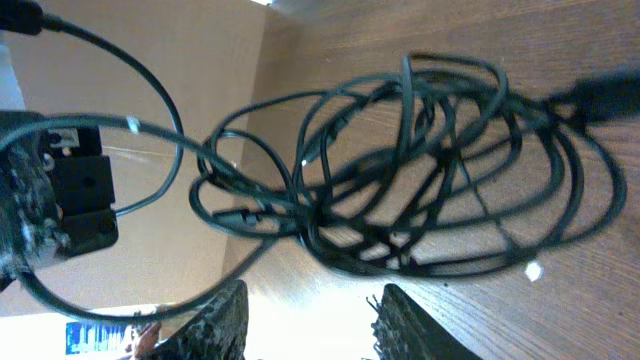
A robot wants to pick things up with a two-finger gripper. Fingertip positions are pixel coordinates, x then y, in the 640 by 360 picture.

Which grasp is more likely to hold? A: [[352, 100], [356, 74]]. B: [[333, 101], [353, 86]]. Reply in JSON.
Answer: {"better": "A", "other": "too_narrow"}

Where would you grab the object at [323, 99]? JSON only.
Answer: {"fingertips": [[341, 79], [344, 110]]}

